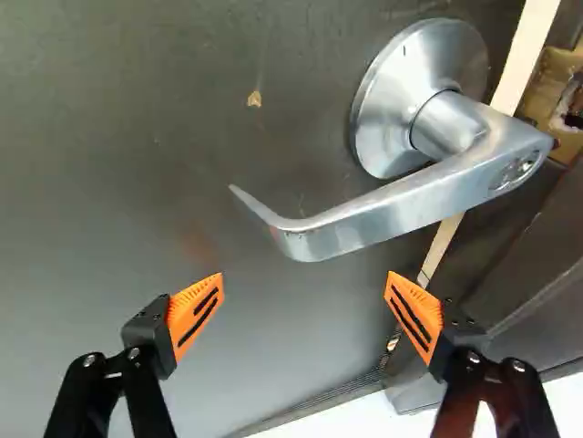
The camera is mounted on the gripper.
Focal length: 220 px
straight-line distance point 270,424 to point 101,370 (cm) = 95.3
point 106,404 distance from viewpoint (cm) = 10.0
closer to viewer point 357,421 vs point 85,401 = point 85,401
